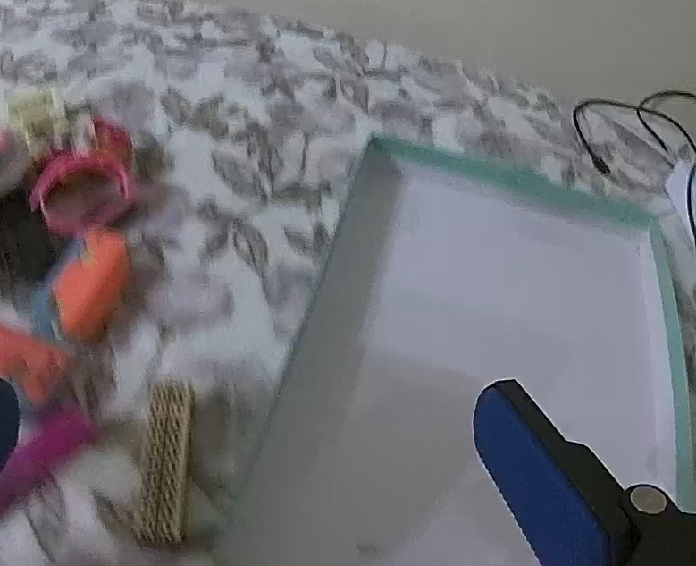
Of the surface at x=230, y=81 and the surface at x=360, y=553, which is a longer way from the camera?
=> the surface at x=230, y=81
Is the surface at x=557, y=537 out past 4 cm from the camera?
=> yes
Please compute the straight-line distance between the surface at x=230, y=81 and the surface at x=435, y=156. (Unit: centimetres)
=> 19.5 cm
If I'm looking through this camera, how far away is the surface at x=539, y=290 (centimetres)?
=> 34.7 cm
